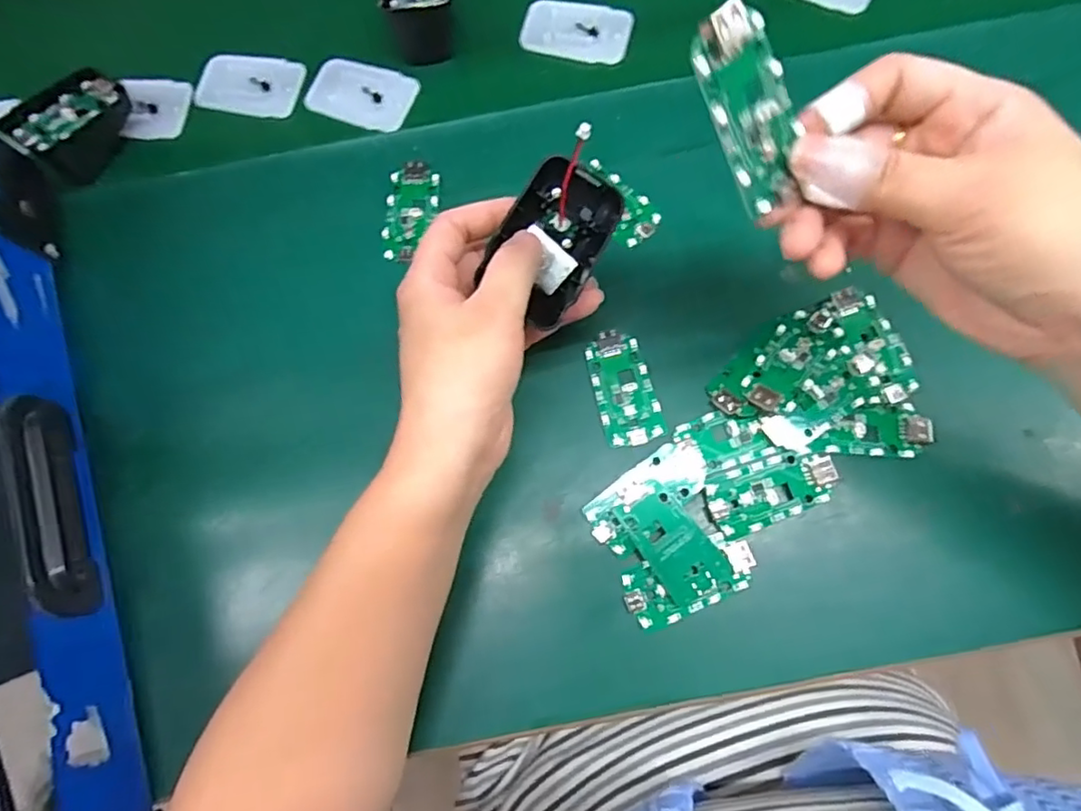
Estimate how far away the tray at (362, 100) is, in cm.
38.9
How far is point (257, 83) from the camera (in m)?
0.395
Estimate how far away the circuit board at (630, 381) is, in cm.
31.9
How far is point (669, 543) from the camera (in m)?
0.290
